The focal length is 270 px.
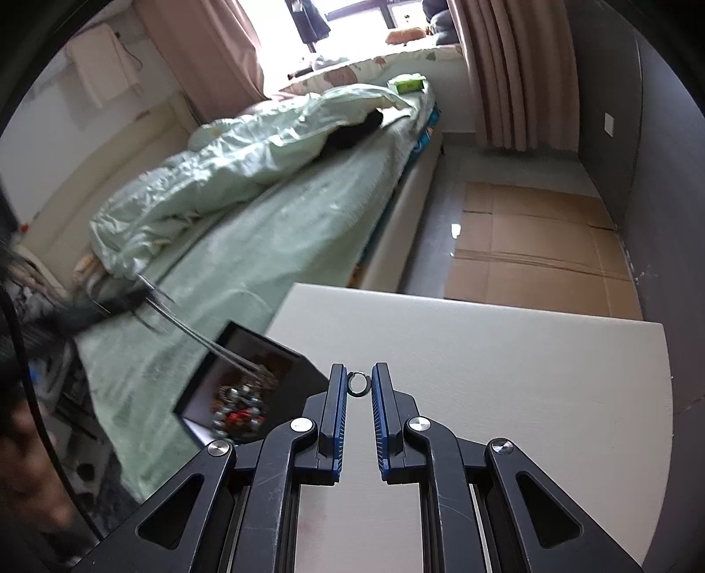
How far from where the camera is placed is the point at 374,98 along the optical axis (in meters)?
0.54

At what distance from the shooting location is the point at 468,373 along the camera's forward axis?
0.20 metres

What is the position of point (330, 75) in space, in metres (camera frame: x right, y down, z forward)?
(-0.152, -1.365, 1.194)

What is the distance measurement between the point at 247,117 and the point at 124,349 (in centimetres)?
123.2

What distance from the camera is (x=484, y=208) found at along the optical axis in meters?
0.95

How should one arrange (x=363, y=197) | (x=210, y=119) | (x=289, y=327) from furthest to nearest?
(x=210, y=119)
(x=363, y=197)
(x=289, y=327)

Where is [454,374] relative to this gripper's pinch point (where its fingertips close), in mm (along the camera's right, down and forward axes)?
(79, 21, 79)

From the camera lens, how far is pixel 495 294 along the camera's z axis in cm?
71.8

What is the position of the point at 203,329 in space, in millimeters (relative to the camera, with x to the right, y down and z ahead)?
(-215, 36, 341)

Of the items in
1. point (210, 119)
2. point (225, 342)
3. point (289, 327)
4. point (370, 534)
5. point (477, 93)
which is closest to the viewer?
point (370, 534)

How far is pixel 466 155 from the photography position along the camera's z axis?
1.23 metres

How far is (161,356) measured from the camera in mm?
338

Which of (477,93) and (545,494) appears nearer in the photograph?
(545,494)

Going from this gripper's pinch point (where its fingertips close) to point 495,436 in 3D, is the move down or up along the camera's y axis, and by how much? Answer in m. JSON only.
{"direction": "down", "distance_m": 0.062}

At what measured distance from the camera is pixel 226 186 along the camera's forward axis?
57.5 cm

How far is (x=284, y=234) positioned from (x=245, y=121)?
36.67 inches

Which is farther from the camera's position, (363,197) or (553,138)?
(553,138)

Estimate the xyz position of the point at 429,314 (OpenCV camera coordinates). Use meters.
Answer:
(0.069, 0.010, 0.250)

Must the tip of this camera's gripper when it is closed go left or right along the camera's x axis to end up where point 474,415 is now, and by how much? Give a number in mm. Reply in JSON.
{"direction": "right", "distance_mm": 90}

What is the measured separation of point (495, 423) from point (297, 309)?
0.772 feet

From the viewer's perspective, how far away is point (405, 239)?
74.7cm

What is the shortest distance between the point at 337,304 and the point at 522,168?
1.31m

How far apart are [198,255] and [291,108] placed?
822 mm

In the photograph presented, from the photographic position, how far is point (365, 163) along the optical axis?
1.737 feet

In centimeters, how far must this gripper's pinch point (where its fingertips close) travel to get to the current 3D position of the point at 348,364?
11.9

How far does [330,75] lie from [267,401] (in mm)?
1752

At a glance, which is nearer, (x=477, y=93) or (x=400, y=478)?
(x=400, y=478)
